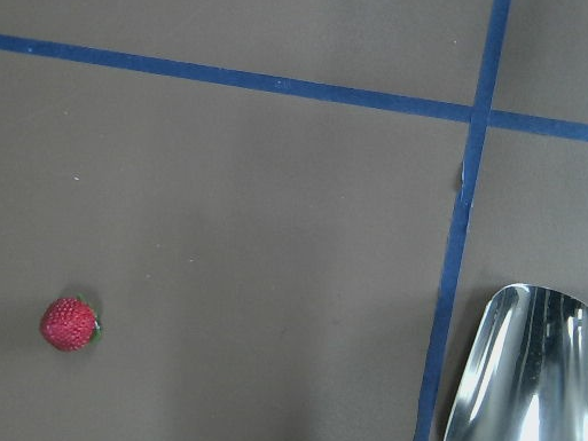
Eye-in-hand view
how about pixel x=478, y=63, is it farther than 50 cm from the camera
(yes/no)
no
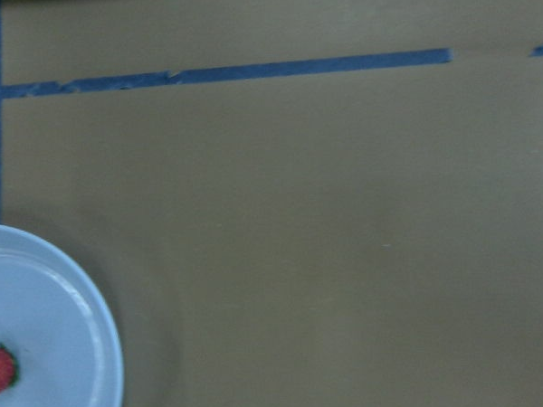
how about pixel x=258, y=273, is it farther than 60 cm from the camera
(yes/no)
no
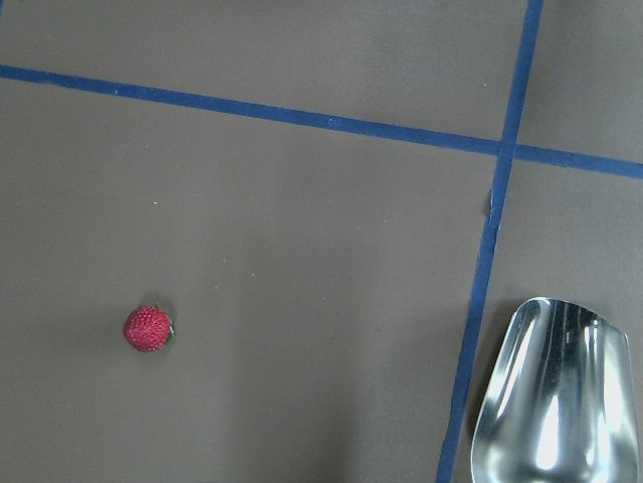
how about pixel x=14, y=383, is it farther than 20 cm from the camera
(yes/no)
yes
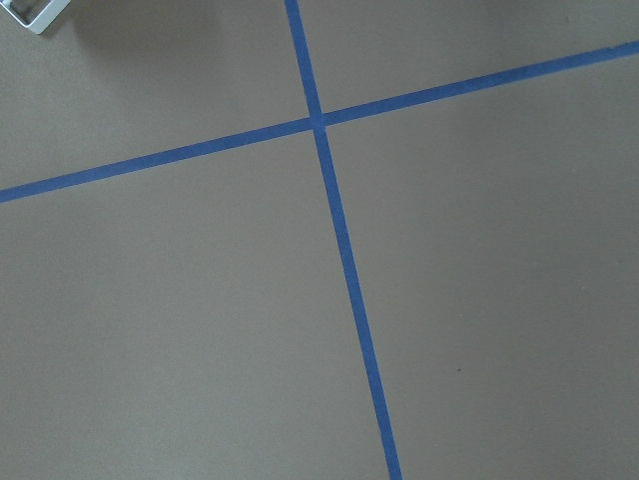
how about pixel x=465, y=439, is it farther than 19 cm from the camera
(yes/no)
yes
